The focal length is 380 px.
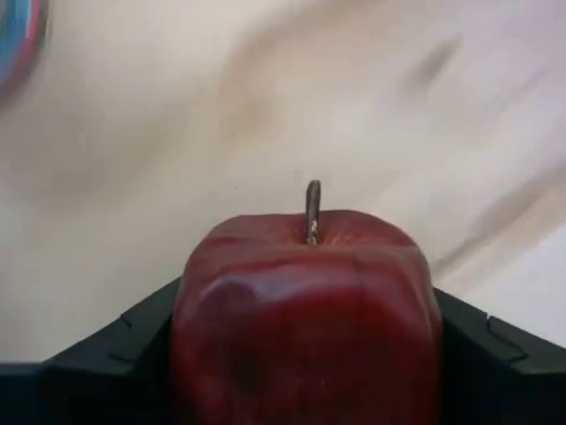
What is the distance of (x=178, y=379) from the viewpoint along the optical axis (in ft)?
0.222

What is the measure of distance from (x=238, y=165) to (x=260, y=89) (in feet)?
0.101

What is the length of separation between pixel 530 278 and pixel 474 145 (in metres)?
0.058

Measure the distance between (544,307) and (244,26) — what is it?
0.163 m

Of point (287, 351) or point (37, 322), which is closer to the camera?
point (287, 351)

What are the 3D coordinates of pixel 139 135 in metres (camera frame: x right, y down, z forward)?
(-0.054, -0.029, 0.140)

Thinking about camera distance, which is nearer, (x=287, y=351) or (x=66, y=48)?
(x=287, y=351)

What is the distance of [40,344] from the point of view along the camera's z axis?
0.434 ft

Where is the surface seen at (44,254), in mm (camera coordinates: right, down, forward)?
(-88, 15, 134)

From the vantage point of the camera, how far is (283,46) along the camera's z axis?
14.9 centimetres

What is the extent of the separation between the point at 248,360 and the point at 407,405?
2.8 centimetres

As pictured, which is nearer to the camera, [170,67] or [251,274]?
[251,274]

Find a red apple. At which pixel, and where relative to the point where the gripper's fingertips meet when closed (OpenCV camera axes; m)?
(309, 319), offset (0.001, -0.002, -0.046)

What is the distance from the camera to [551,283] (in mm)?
160

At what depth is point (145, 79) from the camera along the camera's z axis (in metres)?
0.141

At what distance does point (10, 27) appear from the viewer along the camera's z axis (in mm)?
119

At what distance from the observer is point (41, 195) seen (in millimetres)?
134

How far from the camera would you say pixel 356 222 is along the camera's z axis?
9.4 centimetres
